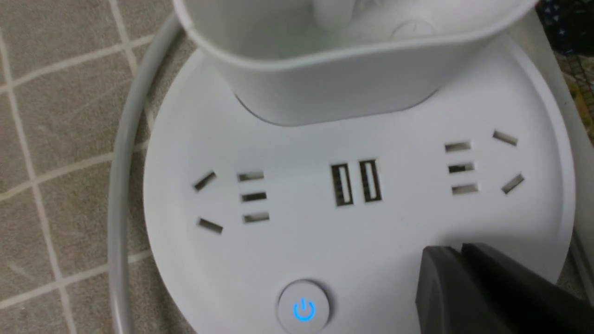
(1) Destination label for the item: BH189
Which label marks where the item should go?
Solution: The item should go to the place labelled BH189.
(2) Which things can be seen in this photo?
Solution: A round white power strip with sockets, USB ports and a power button, a white container, a grey cable, a checked surface and a dark gripper part.
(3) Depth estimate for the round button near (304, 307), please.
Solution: 12.2 cm.
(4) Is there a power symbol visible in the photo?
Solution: Yes, there is.
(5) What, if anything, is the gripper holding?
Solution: Nothing.
